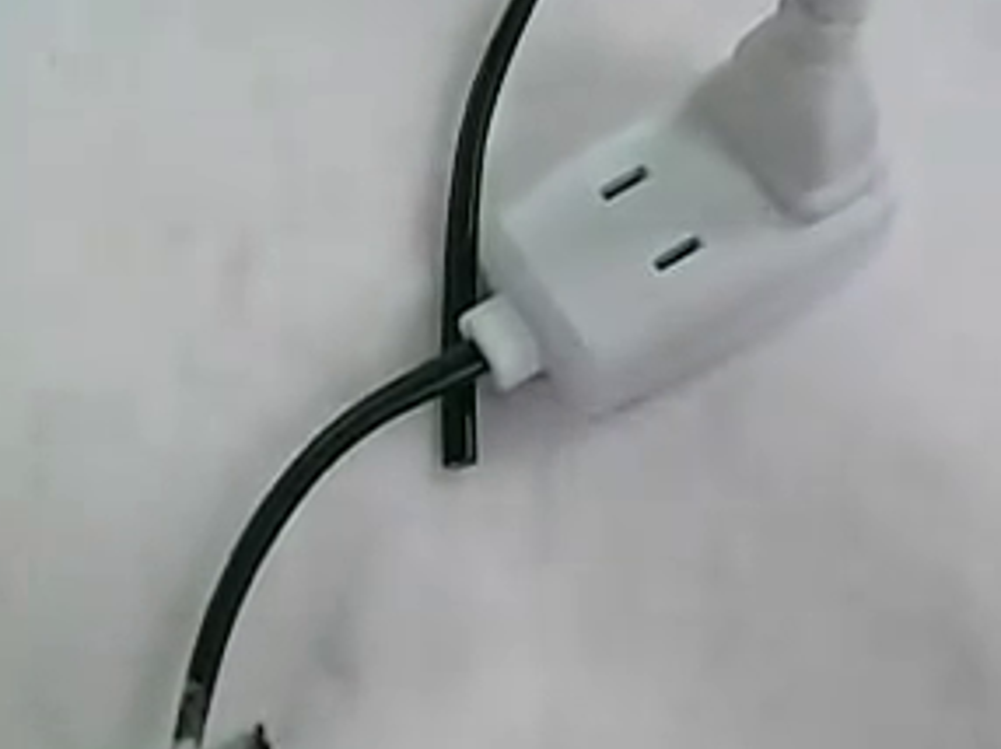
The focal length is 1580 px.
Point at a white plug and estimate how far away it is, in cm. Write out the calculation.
Pixel: (726, 211)
Edge pixels: (507, 388), (865, 74)
Span in pixels = √((865 − 507)² + (388 − 74)²) = 476 px
Real span ≈ 5.6 cm
Depth = focal length × real span / span in pixels = 1580 × 5.6 / 476 = 18.6 cm
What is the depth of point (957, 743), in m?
0.194
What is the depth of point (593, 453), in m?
0.208
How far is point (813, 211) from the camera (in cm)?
19.1
